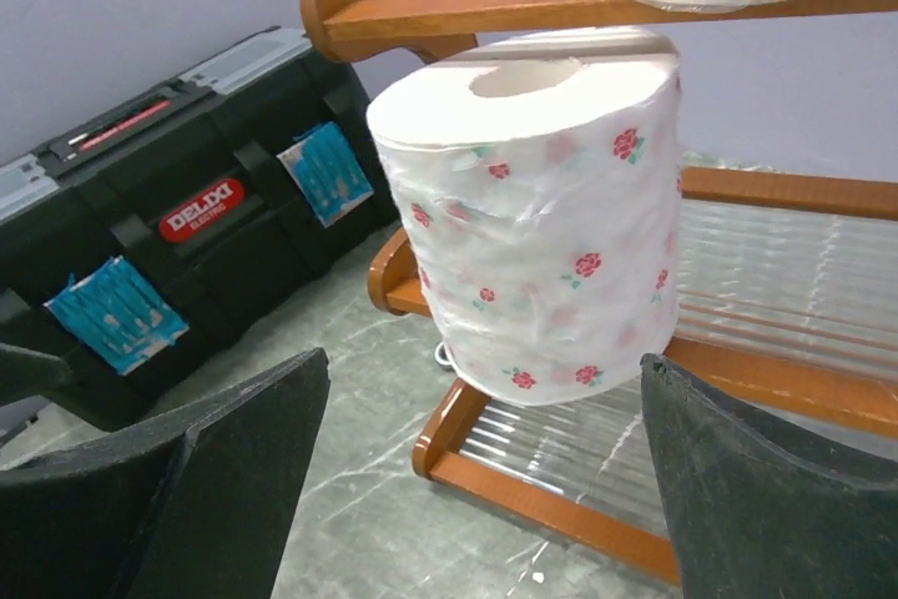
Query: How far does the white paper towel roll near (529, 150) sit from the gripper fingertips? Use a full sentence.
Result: The separation between the fingertips and the white paper towel roll near (529, 150) measures 6.2 cm.
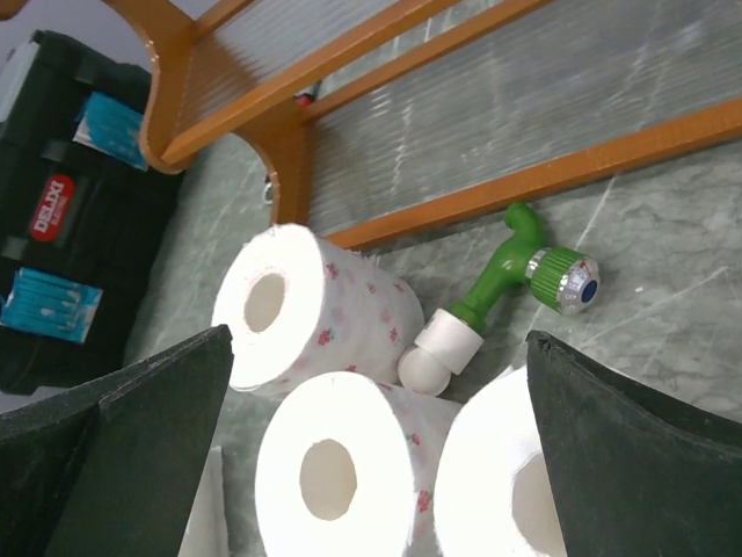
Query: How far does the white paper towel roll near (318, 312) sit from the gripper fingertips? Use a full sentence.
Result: The separation between the fingertips and the white paper towel roll near (318, 312) measures 15.1 cm.
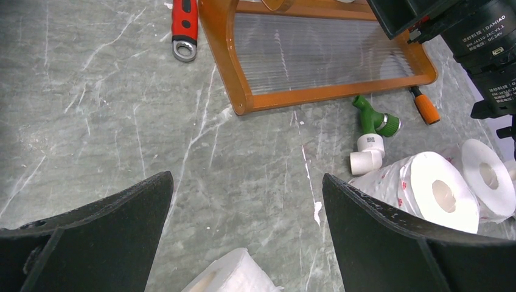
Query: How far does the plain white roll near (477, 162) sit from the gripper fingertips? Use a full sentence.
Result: The separation between the fingertips and the plain white roll near (477, 162) measures 37.1 cm.
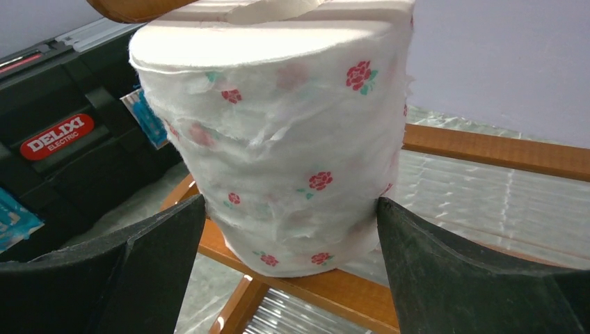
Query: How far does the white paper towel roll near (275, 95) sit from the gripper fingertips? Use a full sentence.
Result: The separation between the fingertips and the white paper towel roll near (275, 95) measures 7.4 cm.
